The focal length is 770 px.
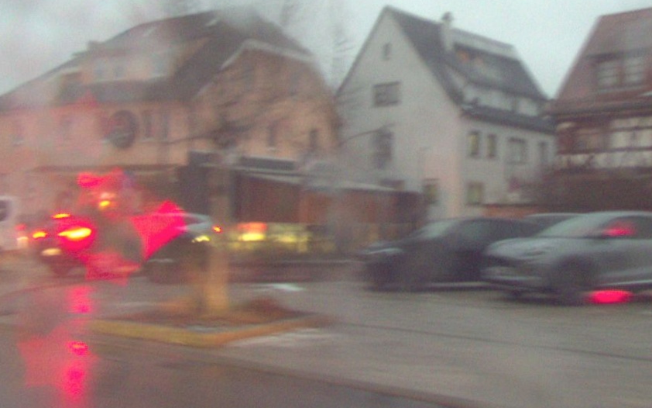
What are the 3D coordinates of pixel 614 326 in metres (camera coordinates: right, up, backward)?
(3.80, -1.57, -9.87)

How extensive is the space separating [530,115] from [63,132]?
91.7 ft

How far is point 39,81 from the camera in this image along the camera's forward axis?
143ft

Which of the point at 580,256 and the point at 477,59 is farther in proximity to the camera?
the point at 477,59

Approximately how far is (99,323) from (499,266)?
623cm

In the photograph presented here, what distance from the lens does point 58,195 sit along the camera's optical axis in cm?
3844

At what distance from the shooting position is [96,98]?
38.0 metres

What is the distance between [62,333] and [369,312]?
4329 millimetres

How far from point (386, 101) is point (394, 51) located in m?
2.86

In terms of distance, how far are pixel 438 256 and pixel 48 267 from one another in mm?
9391

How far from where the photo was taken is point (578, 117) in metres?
30.7

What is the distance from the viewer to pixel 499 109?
4637 centimetres

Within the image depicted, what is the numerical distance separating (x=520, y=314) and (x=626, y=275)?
2.28 m

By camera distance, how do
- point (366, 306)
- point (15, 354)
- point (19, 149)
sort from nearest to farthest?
1. point (366, 306)
2. point (15, 354)
3. point (19, 149)

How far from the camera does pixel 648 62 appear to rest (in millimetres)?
29704

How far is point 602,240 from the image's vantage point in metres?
12.1

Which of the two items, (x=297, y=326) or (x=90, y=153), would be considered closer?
(x=297, y=326)

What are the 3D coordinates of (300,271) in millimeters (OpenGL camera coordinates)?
(-498, -1415, -16678)

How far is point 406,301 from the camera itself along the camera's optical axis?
44.5ft

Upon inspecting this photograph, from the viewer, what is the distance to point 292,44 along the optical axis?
1008 cm

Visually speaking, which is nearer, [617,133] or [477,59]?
[617,133]

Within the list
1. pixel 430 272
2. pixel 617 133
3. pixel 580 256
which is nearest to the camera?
pixel 580 256

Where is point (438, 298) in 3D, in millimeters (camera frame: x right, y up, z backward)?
(2102, -1686, -14167)
